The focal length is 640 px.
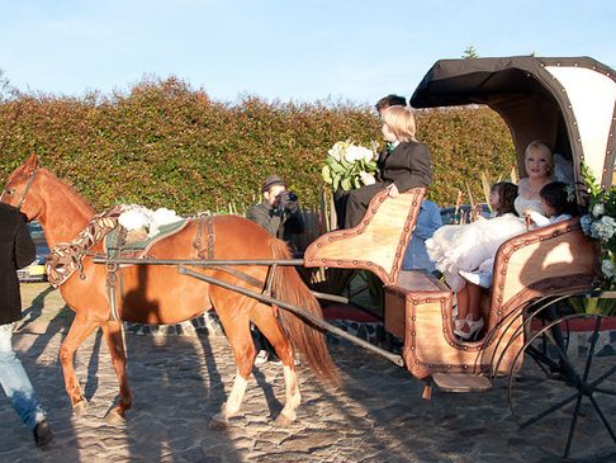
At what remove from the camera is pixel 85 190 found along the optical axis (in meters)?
14.3

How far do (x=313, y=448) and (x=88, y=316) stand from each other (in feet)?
7.07

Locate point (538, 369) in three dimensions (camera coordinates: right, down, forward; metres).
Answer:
(2.30, 1.39, 6.51)

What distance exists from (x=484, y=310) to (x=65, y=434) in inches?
132

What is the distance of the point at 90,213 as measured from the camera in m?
5.59

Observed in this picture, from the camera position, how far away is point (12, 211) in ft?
15.5

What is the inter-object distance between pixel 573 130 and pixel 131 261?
10.9 feet

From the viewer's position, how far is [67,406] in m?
5.62

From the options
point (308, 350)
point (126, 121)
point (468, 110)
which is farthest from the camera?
point (468, 110)

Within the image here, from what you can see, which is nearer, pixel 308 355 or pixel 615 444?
pixel 615 444

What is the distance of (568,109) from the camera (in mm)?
4443

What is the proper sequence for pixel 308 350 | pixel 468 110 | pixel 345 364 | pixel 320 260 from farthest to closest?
pixel 468 110
pixel 345 364
pixel 308 350
pixel 320 260

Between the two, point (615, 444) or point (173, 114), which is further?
point (173, 114)

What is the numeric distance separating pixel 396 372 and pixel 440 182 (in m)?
10.3

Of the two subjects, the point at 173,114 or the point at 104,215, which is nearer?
the point at 104,215

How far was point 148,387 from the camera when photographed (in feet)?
20.5

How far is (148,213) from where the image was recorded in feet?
18.5

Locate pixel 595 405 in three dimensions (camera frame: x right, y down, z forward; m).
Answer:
(1.93, 1.17, 4.38)

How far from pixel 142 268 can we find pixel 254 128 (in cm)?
999

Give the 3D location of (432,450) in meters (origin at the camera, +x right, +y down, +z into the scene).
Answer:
(0.88, 1.55, 4.54)

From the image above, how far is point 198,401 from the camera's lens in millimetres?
5798

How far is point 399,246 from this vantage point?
448cm

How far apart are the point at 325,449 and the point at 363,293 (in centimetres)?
559
